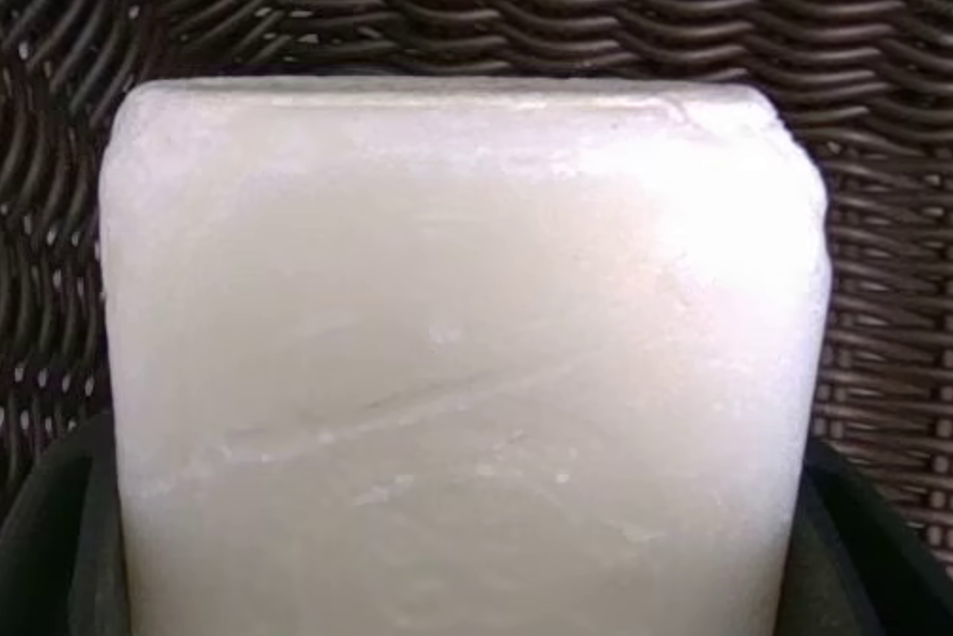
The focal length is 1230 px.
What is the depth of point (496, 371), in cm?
13.3
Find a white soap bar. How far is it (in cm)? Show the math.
Location: (467, 283)
Opposite edges: (124, 522), (788, 522)
Span in pixels = 788 − 124 = 664 px
True span ≈ 7.7 cm
Depth = focal length × true span / span in pixels = 1230 × 7.7 / 664 = 14.3 cm
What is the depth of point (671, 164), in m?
0.126
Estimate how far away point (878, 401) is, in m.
0.205
